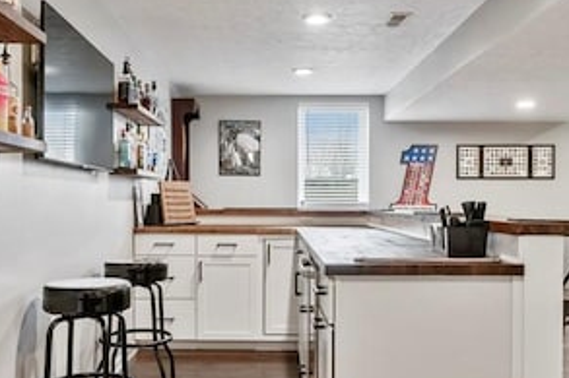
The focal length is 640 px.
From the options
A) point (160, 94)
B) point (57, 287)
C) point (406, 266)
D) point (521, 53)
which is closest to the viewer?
point (406, 266)

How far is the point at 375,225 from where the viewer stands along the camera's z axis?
511cm

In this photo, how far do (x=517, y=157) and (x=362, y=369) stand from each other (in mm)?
5620

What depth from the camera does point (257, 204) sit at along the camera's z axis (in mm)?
6766

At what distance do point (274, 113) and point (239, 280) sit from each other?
267 cm

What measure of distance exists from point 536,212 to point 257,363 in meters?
4.18

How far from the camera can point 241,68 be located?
5.34m

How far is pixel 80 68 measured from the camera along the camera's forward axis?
3010 mm

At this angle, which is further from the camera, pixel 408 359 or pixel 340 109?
pixel 340 109

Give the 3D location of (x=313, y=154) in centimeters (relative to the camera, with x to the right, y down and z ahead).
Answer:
(31, -37, 682)

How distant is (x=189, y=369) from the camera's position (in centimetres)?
407

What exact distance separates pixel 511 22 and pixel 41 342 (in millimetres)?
2736

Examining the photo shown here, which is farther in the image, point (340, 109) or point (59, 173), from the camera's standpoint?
point (340, 109)

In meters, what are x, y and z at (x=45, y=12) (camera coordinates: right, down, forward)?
(-0.99, -0.73, 2.61)

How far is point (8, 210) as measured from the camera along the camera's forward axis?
228 centimetres

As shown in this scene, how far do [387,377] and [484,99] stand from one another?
12.9ft

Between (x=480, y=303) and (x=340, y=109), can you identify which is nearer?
(x=480, y=303)

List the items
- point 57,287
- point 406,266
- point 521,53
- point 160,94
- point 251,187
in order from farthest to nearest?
point 251,187
point 160,94
point 521,53
point 57,287
point 406,266

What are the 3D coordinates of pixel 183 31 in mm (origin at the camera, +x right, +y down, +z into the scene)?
(-671, -1038, 4211)

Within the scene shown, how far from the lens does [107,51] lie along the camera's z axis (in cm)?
371

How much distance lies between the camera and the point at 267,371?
405 cm

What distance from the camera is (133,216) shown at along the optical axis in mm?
4440

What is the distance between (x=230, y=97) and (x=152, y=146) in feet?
6.53
